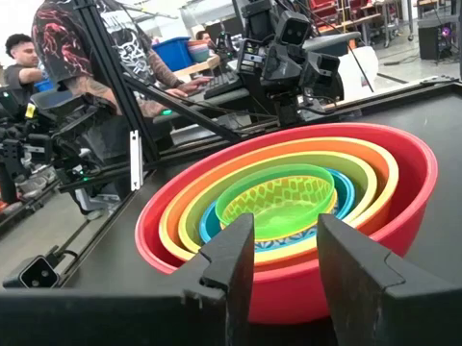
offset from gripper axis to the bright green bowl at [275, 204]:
Right 17 millimetres, then down 92 millimetres.
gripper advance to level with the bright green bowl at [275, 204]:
208 millimetres.
